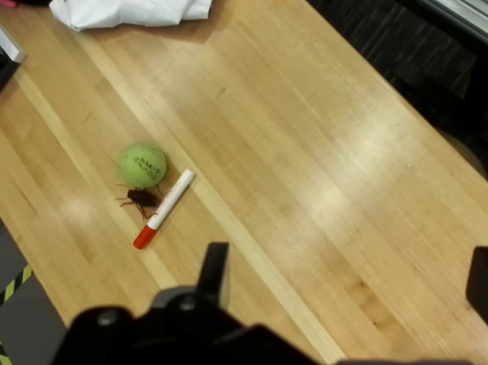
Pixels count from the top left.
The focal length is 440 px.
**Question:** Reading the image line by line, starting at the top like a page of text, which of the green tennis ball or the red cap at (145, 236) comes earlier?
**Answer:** the green tennis ball

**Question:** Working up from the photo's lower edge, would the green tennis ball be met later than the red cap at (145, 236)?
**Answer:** yes

